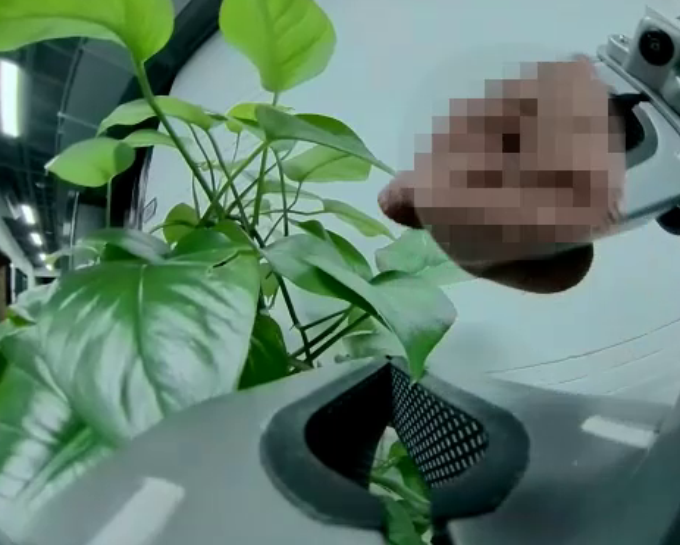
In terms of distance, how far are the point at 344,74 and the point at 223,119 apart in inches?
23.90

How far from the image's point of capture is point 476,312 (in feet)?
1.331

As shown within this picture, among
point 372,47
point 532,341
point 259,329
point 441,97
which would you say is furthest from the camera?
point 372,47

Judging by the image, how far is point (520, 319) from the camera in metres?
0.360

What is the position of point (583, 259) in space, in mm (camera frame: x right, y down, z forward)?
(112, -3, 65)

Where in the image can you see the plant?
[140, 334]

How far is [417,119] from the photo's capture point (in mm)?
447

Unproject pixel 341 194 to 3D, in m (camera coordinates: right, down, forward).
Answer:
(0.000, -0.200, 0.554)

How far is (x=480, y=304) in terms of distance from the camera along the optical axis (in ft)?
1.314

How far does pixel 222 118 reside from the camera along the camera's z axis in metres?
0.185

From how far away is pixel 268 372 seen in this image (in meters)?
0.184

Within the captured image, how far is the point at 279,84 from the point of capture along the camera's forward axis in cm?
16.5

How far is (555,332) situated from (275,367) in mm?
513

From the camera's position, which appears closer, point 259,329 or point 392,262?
point 259,329

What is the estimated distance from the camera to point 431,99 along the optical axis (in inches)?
16.79

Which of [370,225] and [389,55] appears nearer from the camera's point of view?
[370,225]

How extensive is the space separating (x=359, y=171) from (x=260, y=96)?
0.832 meters

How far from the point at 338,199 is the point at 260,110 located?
17.28 inches
